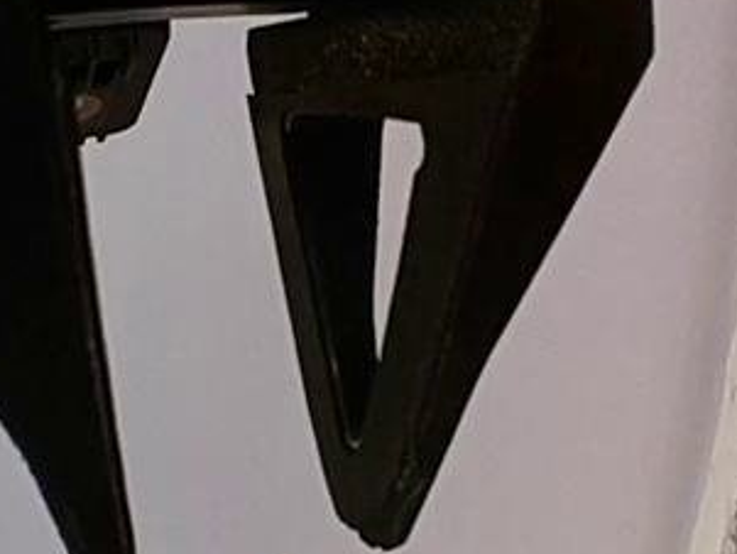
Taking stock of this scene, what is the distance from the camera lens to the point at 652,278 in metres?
0.555

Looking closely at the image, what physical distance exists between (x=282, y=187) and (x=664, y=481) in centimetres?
52.1

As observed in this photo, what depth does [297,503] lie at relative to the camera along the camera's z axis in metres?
0.582

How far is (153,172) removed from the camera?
0.570m

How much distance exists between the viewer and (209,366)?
57.8 cm

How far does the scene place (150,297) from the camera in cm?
57.6

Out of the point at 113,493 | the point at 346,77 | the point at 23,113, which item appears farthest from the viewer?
the point at 346,77

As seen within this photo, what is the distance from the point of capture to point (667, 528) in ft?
1.853

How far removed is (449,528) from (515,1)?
542mm

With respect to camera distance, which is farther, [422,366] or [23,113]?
[422,366]

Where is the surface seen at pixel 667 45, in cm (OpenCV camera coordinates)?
(21.0, -16.5, 54.5)

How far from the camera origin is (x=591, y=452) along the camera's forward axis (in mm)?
566

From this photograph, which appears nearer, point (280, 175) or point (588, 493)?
point (280, 175)

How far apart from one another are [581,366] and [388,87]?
49.6 cm

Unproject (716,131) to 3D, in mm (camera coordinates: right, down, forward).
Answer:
(245, -106, 546)

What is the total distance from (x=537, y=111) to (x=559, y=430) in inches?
20.31

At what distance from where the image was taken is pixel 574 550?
57.0 centimetres

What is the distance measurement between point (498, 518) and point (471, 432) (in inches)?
2.67

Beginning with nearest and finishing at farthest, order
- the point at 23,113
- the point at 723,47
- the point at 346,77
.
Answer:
1. the point at 23,113
2. the point at 346,77
3. the point at 723,47

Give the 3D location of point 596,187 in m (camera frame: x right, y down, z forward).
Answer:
(0.156, -0.063, 0.554)

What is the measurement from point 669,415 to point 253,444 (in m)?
0.301

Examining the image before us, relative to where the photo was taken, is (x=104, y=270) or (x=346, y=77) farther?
(x=104, y=270)

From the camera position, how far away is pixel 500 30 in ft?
0.255
